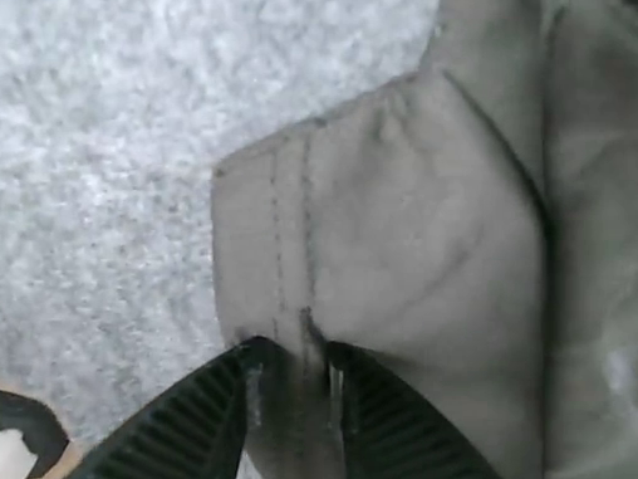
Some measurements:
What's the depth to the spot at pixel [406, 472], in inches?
3.6 inches
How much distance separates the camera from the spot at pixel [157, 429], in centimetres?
9.6 centimetres
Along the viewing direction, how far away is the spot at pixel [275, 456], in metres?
0.133 metres
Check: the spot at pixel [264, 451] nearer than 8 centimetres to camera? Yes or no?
No
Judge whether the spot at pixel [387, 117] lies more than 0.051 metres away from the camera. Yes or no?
Yes
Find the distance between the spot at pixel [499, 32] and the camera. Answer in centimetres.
11.8 centimetres
